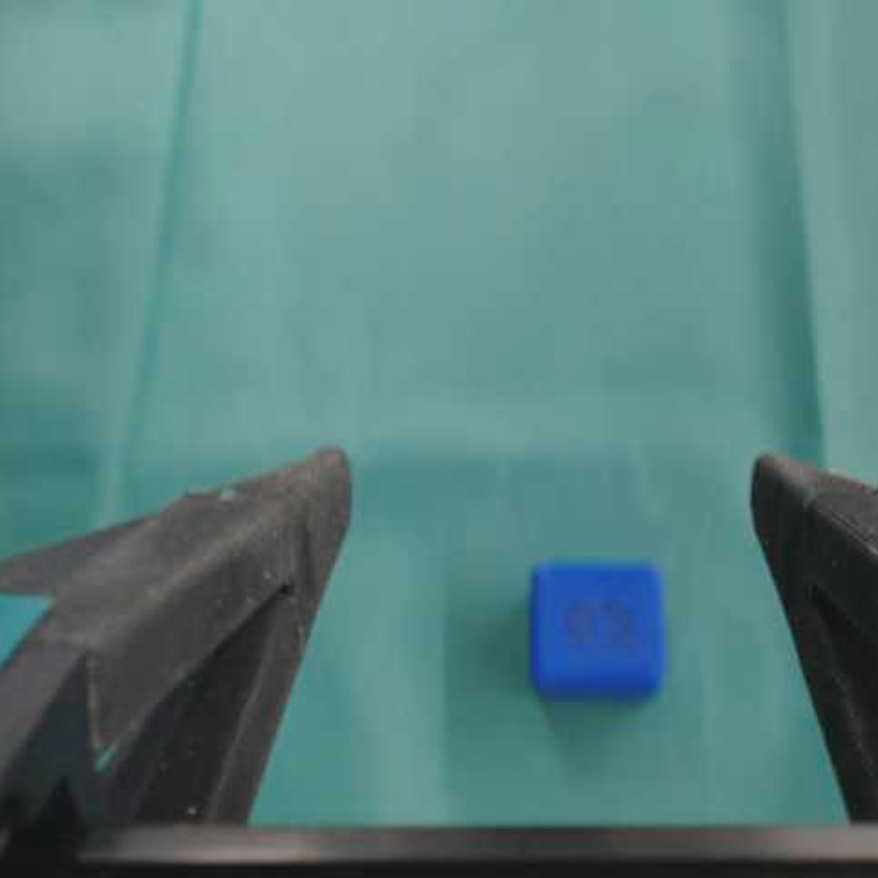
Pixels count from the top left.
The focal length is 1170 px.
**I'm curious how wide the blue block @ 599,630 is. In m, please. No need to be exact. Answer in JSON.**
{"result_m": 0.04}

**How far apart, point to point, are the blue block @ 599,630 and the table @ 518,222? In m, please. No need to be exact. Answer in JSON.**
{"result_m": 0.16}

